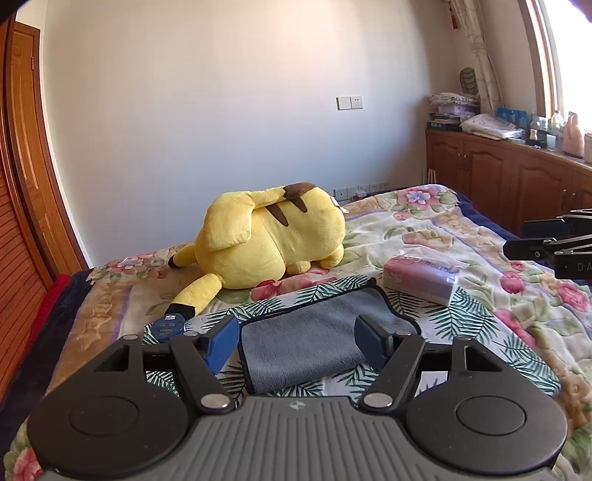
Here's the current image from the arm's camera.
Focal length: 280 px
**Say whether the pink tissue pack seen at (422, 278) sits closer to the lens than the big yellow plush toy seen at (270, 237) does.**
Yes.

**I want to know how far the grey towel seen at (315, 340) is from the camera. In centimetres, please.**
~44.2 cm.

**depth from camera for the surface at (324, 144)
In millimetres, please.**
~1555 mm.

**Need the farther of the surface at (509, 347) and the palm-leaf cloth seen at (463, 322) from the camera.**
The palm-leaf cloth seen at (463, 322).

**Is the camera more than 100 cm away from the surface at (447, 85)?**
Yes.

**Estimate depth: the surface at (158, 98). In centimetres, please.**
~119.5 cm.

